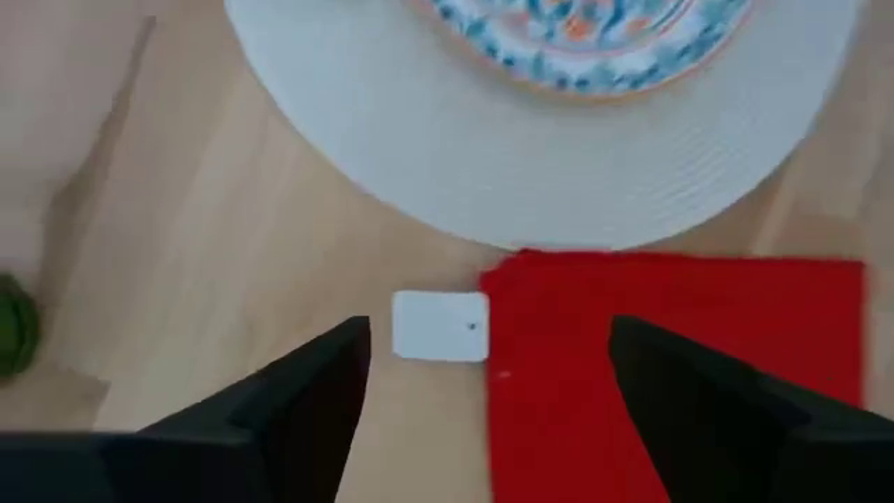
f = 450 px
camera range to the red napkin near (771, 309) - 25.8 cm
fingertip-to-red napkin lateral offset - right: 17.4 cm
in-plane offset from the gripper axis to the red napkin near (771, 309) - right: 17.4 cm; down: 6.2 cm
